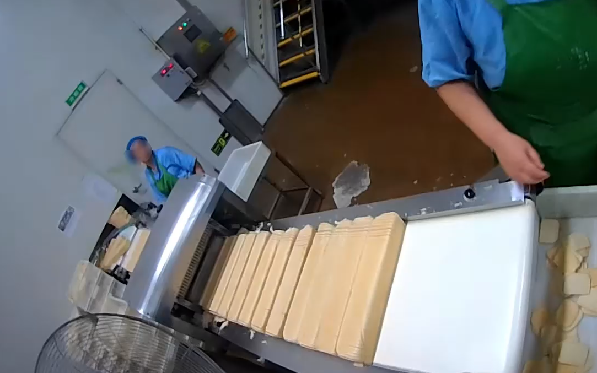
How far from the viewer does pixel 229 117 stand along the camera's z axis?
162.56 inches

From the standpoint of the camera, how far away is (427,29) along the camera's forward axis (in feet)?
1.981

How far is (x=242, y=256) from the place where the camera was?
1400 millimetres

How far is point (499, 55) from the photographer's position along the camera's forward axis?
518 millimetres

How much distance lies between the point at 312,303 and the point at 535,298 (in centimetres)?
61.8

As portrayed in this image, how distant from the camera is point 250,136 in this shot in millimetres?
4228

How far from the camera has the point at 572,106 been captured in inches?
20.44

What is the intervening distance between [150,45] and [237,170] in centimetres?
230.5

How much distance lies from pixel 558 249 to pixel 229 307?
114.9 cm

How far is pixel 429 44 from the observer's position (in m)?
0.633

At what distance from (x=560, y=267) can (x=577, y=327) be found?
17.8cm

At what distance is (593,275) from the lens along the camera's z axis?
604 millimetres

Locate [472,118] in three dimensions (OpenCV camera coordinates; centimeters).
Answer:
(37.4, -15.1, 65.6)

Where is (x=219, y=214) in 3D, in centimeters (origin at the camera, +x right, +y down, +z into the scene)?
(-40.4, 13.8, 168.6)

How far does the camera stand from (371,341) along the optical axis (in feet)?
2.346

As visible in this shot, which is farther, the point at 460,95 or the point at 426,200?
the point at 426,200

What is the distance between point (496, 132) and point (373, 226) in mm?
409

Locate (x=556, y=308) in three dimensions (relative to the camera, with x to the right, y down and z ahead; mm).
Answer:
(639, 326, 637)

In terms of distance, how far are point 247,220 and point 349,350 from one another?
933mm
